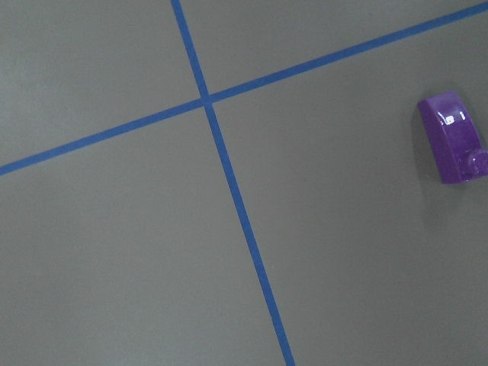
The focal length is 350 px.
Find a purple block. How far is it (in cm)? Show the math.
Location: (460, 154)
Edge pixels: (441, 93), (469, 180)
Size in the image = √((469 - 441)² + (180 - 93)²) = 91 px
True size ≈ 9.6 cm
Depth = focal length × true size / size in the image = 350 × 9.6 / 91 = 36.9 cm
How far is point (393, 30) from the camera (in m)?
0.40
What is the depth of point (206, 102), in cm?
40.9
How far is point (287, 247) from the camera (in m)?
0.40
